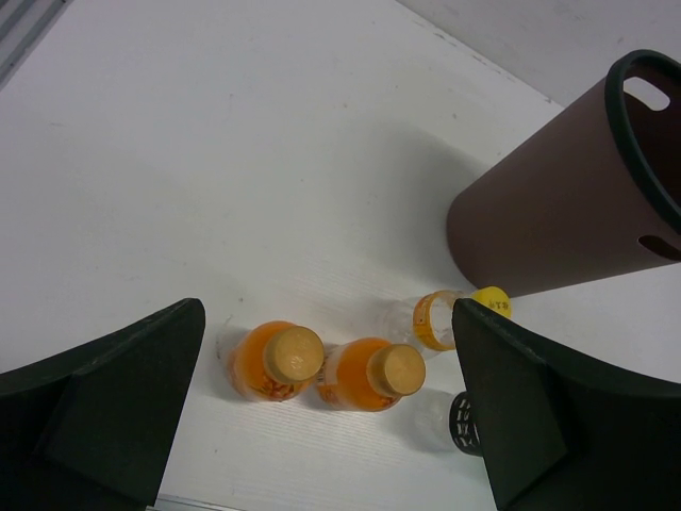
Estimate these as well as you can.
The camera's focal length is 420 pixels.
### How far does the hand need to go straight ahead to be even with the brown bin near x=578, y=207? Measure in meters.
0.177 meters

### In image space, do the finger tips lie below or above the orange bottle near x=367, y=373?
above

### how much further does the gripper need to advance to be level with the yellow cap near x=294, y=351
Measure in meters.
0.048 meters

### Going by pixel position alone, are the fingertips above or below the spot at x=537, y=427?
above

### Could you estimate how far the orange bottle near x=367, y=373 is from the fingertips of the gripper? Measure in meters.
0.186 meters

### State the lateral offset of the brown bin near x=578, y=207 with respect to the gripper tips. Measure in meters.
right by 0.207 meters

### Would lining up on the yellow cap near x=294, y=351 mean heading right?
no

